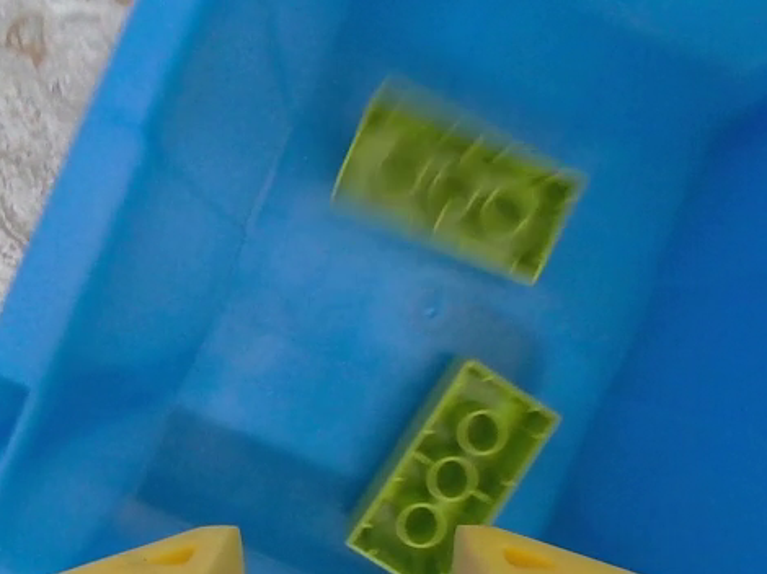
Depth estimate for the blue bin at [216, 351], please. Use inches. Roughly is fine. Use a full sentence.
From where the picture was taken, the blue bin at [216, 351] is about 8 in away.
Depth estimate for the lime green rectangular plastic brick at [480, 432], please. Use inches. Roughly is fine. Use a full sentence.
From where the picture was taken, the lime green rectangular plastic brick at [480, 432] is about 7 in away.
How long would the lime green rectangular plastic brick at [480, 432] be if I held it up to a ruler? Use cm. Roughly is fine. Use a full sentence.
The overall length of the lime green rectangular plastic brick at [480, 432] works out to 6 cm.
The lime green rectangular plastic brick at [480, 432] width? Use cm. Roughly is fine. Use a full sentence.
Side to side, the width of the lime green rectangular plastic brick at [480, 432] is about 3 cm.
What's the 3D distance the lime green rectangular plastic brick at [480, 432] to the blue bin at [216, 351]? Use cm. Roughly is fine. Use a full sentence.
Between the lime green rectangular plastic brick at [480, 432] and the blue bin at [216, 351], the distance is 8 cm.
